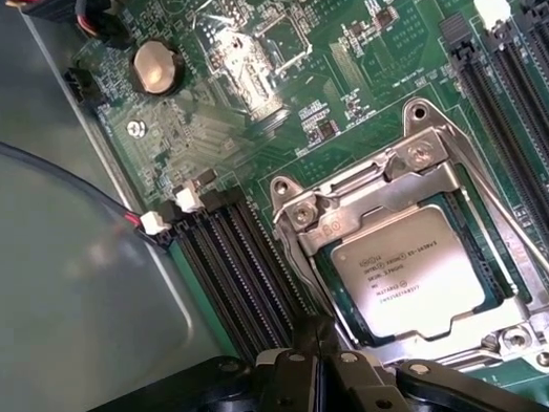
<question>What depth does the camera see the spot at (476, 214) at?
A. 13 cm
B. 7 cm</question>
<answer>A.</answer>
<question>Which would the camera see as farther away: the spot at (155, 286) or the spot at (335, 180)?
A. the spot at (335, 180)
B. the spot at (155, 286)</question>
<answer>B.</answer>
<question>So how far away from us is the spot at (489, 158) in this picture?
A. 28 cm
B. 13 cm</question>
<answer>B.</answer>
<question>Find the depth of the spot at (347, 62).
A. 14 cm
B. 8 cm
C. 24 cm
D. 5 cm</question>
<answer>A.</answer>
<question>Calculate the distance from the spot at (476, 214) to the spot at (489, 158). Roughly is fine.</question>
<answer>2 cm</answer>
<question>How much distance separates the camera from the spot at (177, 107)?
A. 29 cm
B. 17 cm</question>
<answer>B.</answer>
